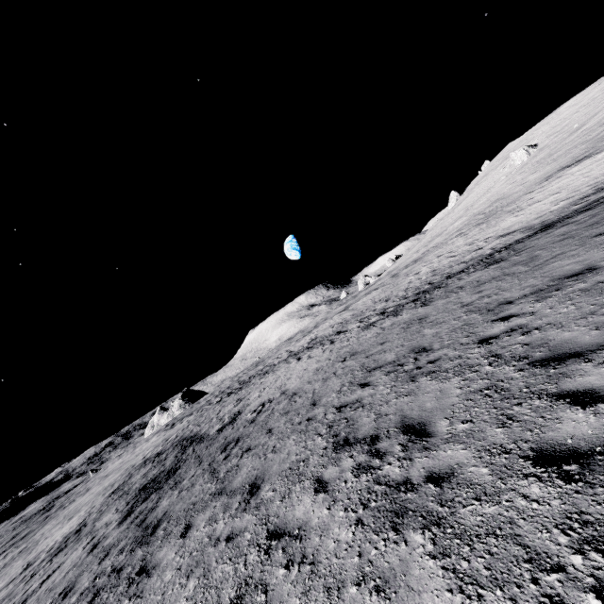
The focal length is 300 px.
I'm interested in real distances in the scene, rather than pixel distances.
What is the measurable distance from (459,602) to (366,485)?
2192 millimetres

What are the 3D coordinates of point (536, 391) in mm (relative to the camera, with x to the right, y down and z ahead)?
(3331, 1267, 4289)

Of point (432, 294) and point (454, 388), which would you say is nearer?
point (454, 388)

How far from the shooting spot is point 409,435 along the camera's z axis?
5.20m

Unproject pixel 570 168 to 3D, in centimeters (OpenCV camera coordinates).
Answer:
(2257, -1123, 2539)

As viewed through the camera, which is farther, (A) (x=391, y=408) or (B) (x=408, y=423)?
(A) (x=391, y=408)

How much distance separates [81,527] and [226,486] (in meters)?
13.5

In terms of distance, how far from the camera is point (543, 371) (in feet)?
15.1

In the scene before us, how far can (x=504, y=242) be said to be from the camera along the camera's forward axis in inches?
709

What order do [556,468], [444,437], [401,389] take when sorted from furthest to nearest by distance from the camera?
1. [401,389]
2. [444,437]
3. [556,468]

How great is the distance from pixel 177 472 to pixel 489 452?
1408 centimetres

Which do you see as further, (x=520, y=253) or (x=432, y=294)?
(x=432, y=294)

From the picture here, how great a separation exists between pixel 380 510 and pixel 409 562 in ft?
2.99

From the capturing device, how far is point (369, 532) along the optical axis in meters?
3.74

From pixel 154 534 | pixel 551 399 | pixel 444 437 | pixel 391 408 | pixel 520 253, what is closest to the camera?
pixel 551 399

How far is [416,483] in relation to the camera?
4027mm

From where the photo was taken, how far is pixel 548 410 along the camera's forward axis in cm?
383

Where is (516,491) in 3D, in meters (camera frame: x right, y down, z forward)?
(2.19, 1.93, 3.08)

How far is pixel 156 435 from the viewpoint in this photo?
51.9 metres

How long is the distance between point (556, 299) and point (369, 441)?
5.16 meters

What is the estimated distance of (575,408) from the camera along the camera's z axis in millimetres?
3605

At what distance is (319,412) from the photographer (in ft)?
30.6

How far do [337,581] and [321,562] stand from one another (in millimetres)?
451
